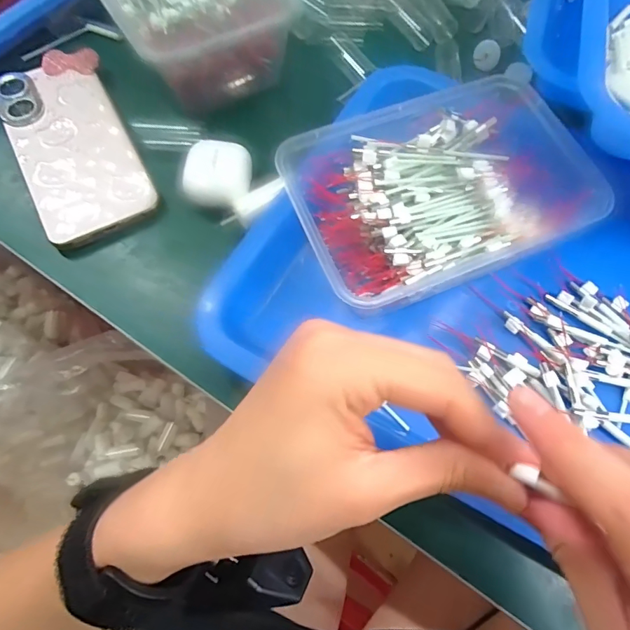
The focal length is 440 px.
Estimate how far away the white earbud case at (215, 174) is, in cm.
30.9
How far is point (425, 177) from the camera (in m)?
0.24
